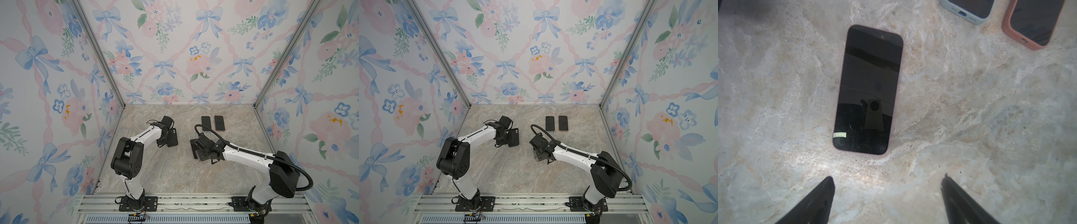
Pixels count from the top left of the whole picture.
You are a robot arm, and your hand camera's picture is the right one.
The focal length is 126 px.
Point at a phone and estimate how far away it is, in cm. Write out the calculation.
Position in the image: (869, 91)
Edge pixels: (839, 86), (896, 94)
Size in pixels = √((896 - 839)² + (94 - 86)²) = 58 px
Real size ≈ 7.3 cm
Depth = focal length × real size / size in pixels = 126 × 7.3 / 58 = 15.9 cm
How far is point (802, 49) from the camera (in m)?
0.156
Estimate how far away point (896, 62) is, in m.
0.168
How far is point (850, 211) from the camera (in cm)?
16.7
